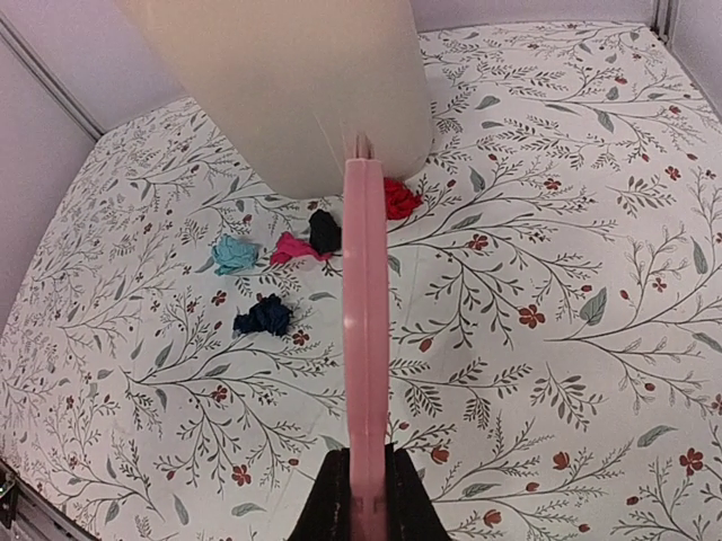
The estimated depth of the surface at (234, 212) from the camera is 41.0 cm.
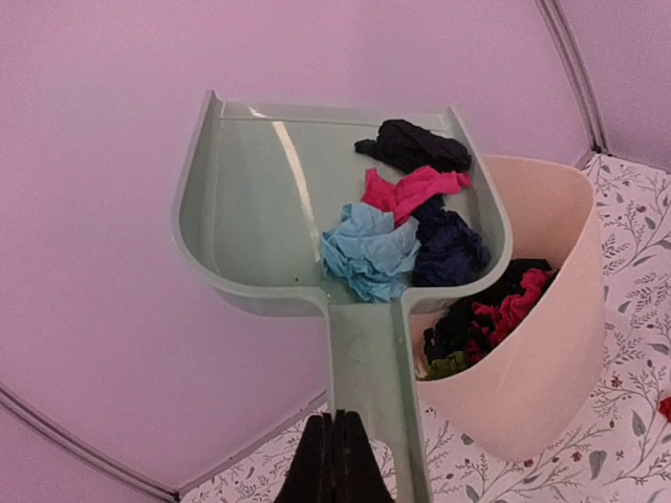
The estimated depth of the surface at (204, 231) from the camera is 15.0 cm.
